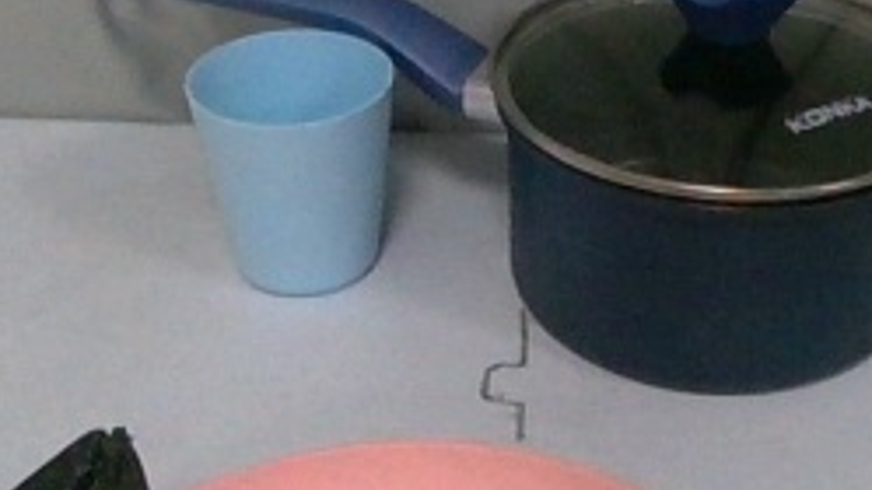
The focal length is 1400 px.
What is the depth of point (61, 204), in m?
0.601
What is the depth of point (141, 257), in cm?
57.0
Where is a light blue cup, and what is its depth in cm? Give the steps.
Position in the image: (285, 201)
Endpoints: (288, 29), (288, 292)
Size in the image = 292 - 29 = 263 px
True size ≈ 10.3 cm
Distance from the camera = focal length · true size / size in the image = 1400 · 10.3 / 263 = 54.8 cm
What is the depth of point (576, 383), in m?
0.509
